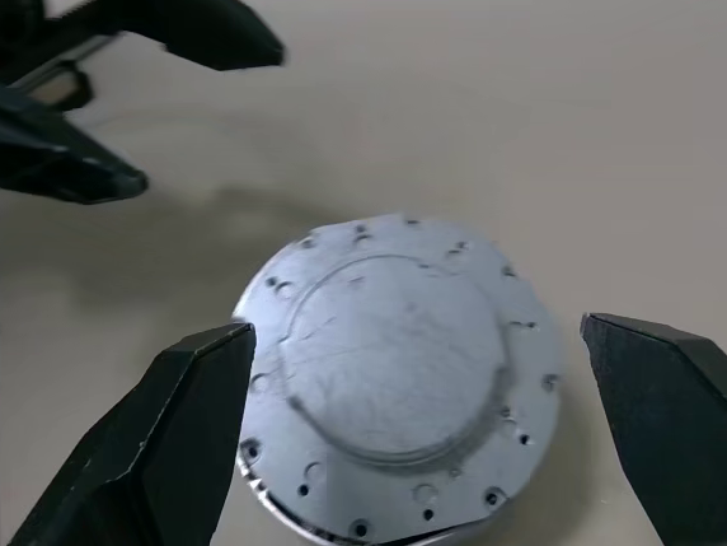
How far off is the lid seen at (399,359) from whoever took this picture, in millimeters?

129mm from the camera.

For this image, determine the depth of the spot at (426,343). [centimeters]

Its depth is about 13.1cm.

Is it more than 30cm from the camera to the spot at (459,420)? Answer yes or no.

no

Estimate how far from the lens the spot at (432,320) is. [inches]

Roughly 5.3in from the viewpoint.

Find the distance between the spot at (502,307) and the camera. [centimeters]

Somewhere near 13.8cm.

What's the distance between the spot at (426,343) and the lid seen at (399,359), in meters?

It's about 0.008m.

